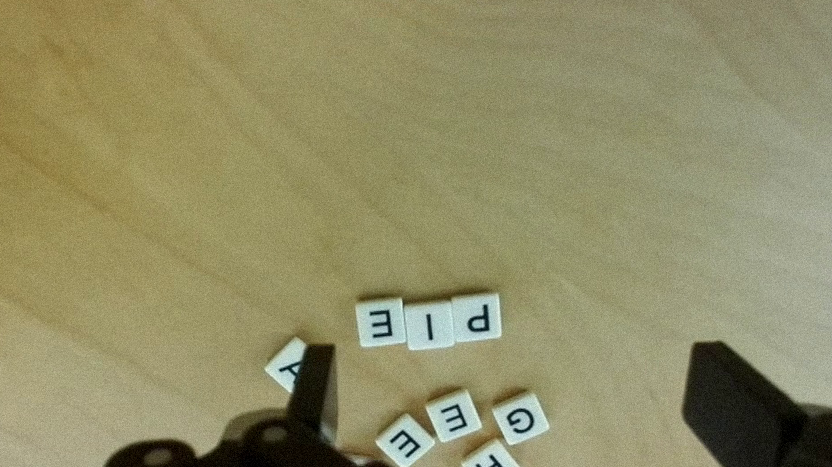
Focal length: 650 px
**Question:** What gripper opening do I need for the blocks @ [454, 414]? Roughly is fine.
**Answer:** 19 mm

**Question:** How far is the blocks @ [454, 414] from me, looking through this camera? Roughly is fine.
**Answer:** 269 mm

